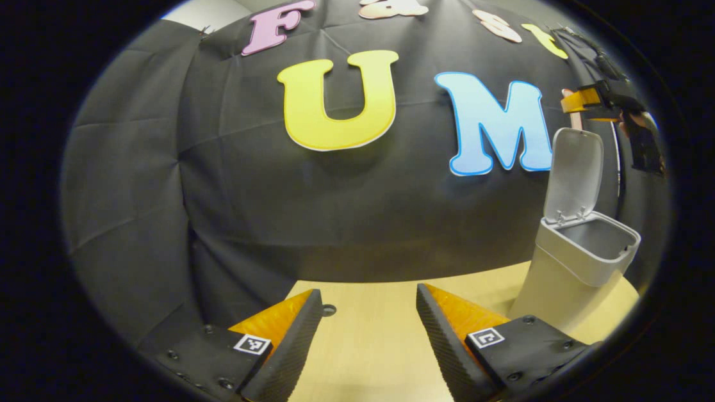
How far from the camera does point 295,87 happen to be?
1.583 ft

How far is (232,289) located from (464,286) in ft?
2.838

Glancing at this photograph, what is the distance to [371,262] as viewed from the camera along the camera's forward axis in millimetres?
564

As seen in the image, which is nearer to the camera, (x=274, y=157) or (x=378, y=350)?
(x=378, y=350)

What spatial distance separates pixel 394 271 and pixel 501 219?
1.180 ft

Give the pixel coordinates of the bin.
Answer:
[585,255]

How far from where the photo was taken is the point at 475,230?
1.613ft

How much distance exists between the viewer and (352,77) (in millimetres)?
462

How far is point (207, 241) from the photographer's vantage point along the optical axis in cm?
63.1

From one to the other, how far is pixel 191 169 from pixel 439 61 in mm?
939

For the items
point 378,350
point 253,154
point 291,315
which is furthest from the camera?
point 253,154

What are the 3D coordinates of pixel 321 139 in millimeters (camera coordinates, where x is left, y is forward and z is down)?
(92, 498, -178)

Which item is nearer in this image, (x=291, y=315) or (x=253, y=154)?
(x=291, y=315)

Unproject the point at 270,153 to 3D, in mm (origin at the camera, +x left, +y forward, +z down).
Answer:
(246, 529, -150)

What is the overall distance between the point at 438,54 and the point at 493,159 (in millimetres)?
385

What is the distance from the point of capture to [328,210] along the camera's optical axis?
0.538 m

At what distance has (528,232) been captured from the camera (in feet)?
1.537

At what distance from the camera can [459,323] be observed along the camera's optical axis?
0.249 ft
